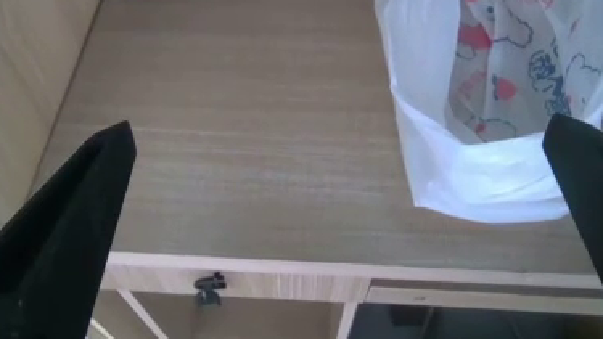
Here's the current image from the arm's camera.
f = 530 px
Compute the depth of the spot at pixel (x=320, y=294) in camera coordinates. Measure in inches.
~21.7 inches.

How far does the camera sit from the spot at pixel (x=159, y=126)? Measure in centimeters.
~50.8 centimeters.

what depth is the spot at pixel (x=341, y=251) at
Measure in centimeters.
~44.2 centimeters.

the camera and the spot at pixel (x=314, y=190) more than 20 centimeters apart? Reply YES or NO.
YES.

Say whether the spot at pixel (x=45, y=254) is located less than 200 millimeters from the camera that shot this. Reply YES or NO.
YES.

